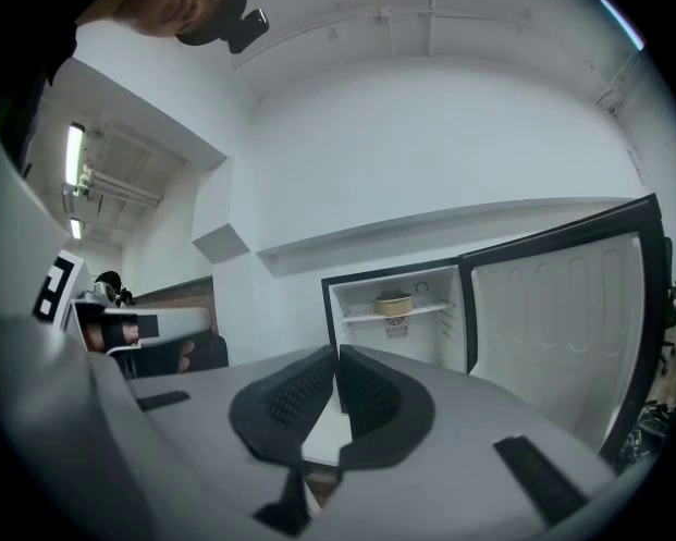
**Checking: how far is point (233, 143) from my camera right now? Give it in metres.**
0.874 m

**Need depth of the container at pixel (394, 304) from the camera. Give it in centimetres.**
46.6 cm

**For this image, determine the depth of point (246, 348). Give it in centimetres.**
84.7 cm

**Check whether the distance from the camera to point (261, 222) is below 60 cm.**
no

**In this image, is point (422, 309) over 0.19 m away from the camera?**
yes

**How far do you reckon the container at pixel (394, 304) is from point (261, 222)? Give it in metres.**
0.863 m

